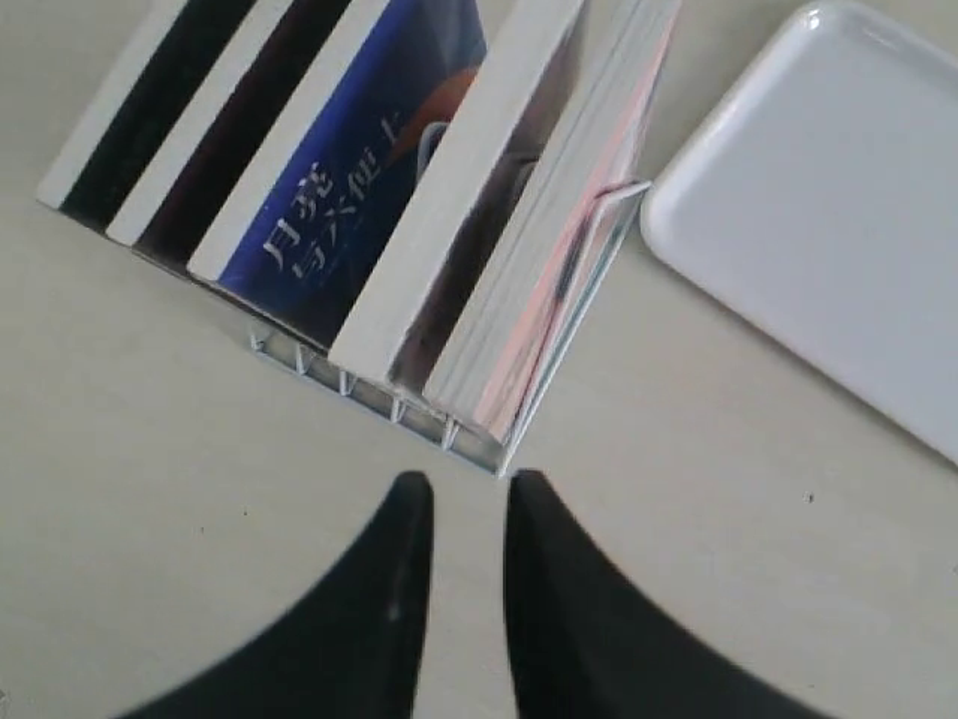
1. Left or right: which way must the jaws travel to line up with the tray at 838,196?
right
2. The tray at 838,196: still ahead of the fingertips after they advance 15 centimeters in the direction they face? (Y/N)
Y
